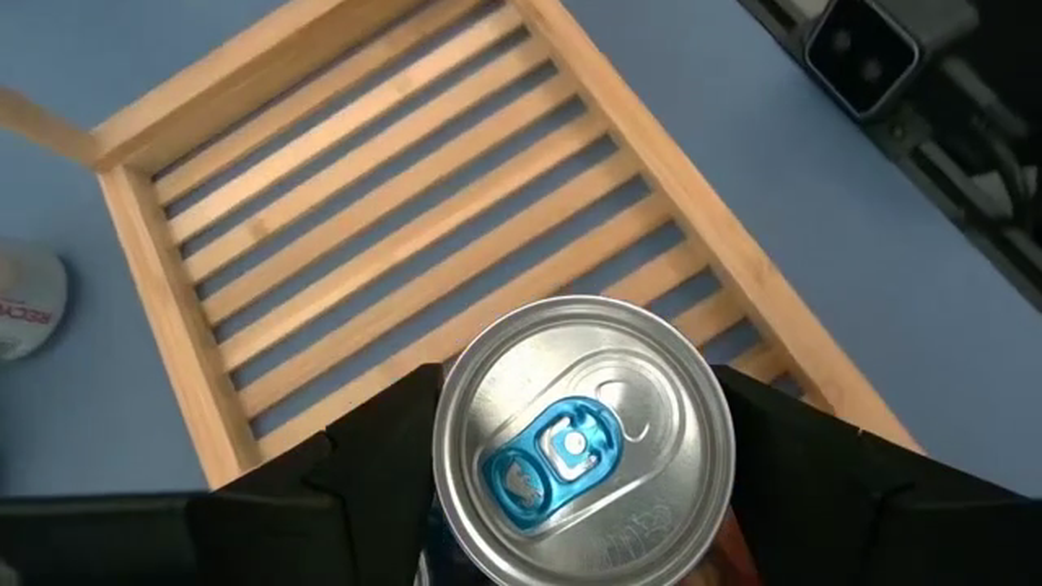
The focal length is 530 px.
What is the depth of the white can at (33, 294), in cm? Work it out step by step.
True size ≈ 5.4 cm
Edge pixels: (33, 246), (33, 349)
Size in the image = 349 − 246 = 103 px
Distance = focal length × true size / size in the image = 530 × 5.4 / 103 = 27.8 cm
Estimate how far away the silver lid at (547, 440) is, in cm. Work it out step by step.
True size ≈ 5.1 cm
Edge pixels: (435, 440), (733, 440)
Size in the image = 733 − 435 = 298 px
Distance = focal length × true size / size in the image = 530 × 5.1 / 298 = 9.1 cm
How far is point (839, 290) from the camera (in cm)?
22.9
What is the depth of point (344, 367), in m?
0.253
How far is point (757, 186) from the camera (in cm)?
24.9
